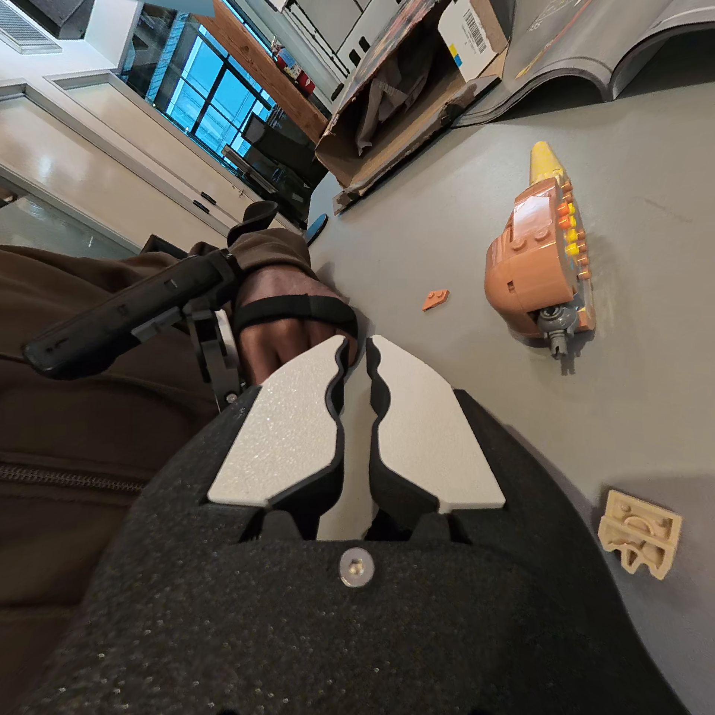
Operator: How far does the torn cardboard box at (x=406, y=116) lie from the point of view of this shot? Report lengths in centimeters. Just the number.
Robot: 44.6
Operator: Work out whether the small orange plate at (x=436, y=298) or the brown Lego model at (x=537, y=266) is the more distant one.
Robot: small orange plate
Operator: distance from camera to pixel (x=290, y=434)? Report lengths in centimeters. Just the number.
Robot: 7.9
